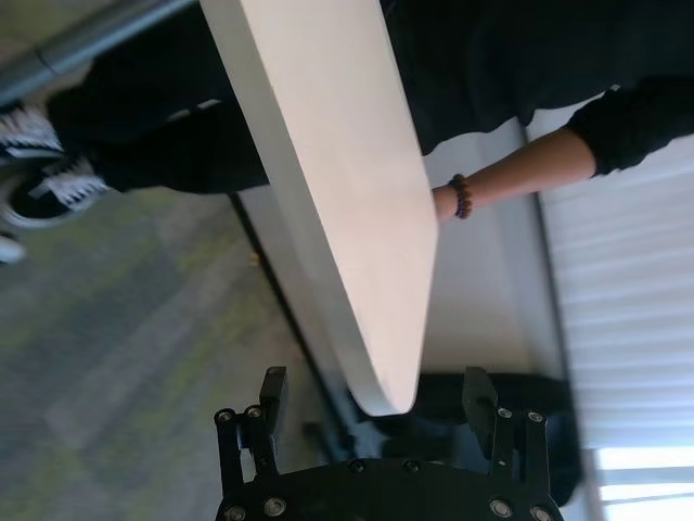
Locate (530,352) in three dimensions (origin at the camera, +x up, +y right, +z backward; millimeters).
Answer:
(-308, 645, -1513)

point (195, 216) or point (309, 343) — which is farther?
point (309, 343)

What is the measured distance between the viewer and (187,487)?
1.017 meters

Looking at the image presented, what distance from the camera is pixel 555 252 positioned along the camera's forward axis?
1.339m

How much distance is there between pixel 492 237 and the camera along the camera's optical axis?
1359 millimetres

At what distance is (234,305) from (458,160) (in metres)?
0.809

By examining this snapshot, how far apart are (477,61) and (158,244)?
862 mm

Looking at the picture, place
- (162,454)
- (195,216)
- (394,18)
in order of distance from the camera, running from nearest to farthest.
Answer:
1. (394,18)
2. (162,454)
3. (195,216)

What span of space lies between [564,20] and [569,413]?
140.5 cm

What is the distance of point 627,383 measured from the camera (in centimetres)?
148.9

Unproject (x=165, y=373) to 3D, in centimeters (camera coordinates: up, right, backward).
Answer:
(-25.9, -44.1, -101.7)

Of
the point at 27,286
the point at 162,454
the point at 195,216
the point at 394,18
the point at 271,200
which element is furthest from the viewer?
the point at 271,200

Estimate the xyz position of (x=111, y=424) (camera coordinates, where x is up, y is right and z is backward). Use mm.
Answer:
(-325, -487, -864)

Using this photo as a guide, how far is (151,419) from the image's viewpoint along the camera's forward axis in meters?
0.958

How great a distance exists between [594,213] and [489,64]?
0.927 meters

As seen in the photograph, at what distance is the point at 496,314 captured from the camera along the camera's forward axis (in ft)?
4.828

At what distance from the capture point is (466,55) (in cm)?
52.8

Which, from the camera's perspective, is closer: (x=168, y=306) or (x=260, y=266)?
(x=168, y=306)

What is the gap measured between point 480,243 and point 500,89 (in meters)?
0.861

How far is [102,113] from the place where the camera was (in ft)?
2.202

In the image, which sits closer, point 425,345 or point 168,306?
point 168,306

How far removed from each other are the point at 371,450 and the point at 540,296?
2.719 ft

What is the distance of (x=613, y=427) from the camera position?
1581 mm
